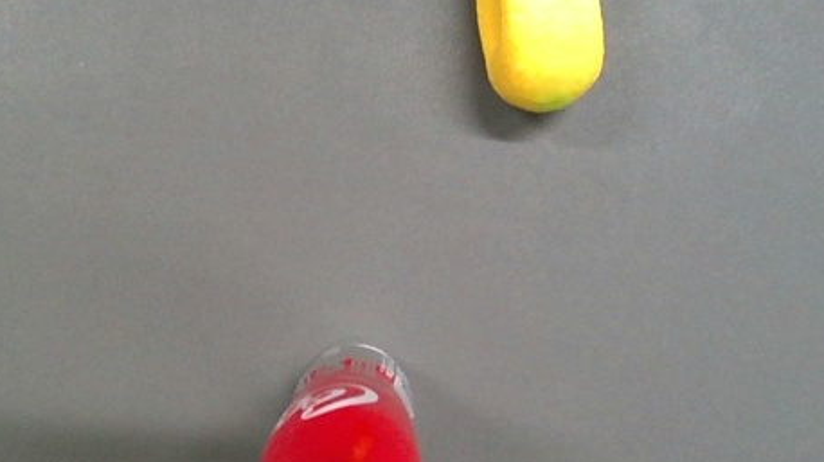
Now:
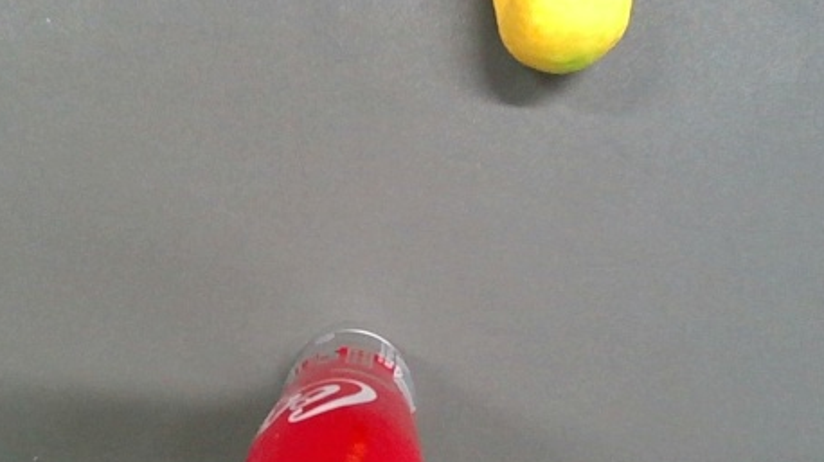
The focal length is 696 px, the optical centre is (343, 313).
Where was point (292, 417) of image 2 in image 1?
[304, 415]
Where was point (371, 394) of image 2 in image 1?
[374, 396]
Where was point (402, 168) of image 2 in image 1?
[401, 196]
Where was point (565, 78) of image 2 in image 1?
[548, 116]
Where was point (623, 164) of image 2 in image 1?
[602, 193]
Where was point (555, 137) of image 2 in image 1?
[539, 169]
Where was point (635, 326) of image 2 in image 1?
[616, 340]
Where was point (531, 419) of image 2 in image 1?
[521, 427]
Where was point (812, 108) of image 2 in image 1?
[772, 142]
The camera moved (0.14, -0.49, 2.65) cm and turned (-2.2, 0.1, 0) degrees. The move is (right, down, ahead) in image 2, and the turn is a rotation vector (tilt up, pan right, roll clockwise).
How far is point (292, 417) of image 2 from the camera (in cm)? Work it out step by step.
Same point in image 1: (304, 415)
Lens distortion: small
Corrected for the turn = (304, 415) rotated by (2.2, -0.1, 0) degrees = (303, 388)
Shift in y = 388 - 417 = -29 px
Pixels from centre = 388 - 313 = 75 px
Depth = (focal length · move down - pixels from centre · move ahead) / shift = (696 · (-0.49) - 75 · 2.65) / (-29) = (-341.04 - 198.75) / (-29) = -539.79 / (-29) = 18.6 cm
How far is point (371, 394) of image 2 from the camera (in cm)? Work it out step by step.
Same point in image 1: (374, 396)
Lens distortion: small
Corrected for the turn = (374, 396) rotated by (2.2, -0.1, 0) degrees = (373, 369)
Shift in y = 369 - 394 = -25 px
Pixels from centre = 369 - 313 = 56 px
Depth = (focal length · move down - pixels from centre · move ahead) / shift = (696 · (-0.49) - 56 · 2.65) / (-25) = (-341.04 - 148.4) / (-25) = -489.44 / (-25) = 19.6 cm
